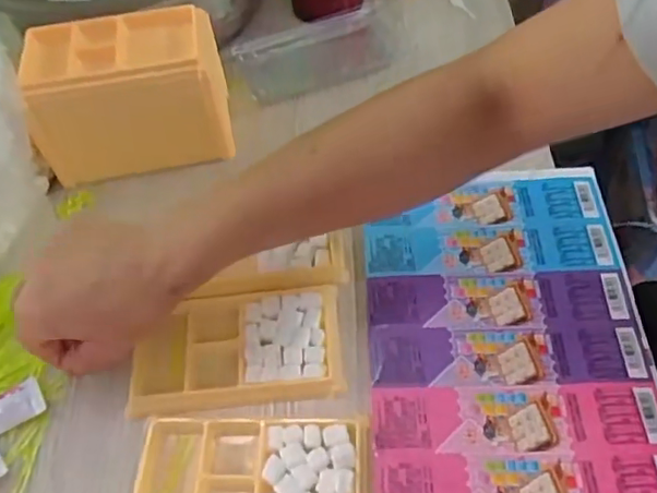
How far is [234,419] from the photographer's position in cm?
37.5

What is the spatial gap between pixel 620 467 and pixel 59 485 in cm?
32.4

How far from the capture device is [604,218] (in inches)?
17.46

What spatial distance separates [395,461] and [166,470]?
0.13 m

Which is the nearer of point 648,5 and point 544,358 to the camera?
point 648,5

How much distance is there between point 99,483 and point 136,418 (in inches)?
1.64

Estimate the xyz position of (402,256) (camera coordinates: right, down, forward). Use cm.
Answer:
(5.2, 0.7, 43.6)

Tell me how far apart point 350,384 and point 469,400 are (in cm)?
7.2

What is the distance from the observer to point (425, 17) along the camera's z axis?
0.58 meters

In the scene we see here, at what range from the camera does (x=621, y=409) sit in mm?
366

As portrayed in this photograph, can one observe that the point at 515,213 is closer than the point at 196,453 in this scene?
No

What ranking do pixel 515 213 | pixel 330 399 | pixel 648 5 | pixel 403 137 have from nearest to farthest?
pixel 648 5, pixel 403 137, pixel 330 399, pixel 515 213

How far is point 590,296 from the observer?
1.349 ft

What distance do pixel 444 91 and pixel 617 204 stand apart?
0.68 meters

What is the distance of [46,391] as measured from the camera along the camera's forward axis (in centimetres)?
40.0

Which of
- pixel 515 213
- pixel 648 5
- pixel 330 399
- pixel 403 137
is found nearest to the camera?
pixel 648 5

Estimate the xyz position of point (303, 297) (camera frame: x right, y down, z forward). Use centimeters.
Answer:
(-1.6, 3.4, 41.6)

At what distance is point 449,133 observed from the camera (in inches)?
13.29

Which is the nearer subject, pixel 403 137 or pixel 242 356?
pixel 403 137

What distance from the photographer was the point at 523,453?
1.167ft

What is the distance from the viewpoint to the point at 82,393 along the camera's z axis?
15.51 inches

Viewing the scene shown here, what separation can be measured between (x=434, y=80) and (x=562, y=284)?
16.8 centimetres

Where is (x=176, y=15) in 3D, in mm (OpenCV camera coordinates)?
(-115, -175, 471)
